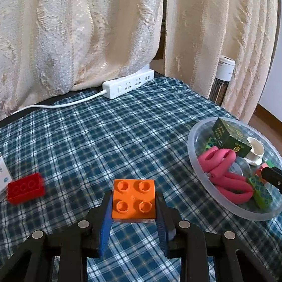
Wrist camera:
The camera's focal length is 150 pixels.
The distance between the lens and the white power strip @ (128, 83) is 40.9 centimeters.
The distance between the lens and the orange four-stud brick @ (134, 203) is 10.2 centimeters.
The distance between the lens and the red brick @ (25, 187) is 17.4 centimeters.
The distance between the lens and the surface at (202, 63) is 49.3 centimeters.
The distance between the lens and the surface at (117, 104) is 37.5 centimeters.
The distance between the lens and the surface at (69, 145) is 26.5 centimeters.
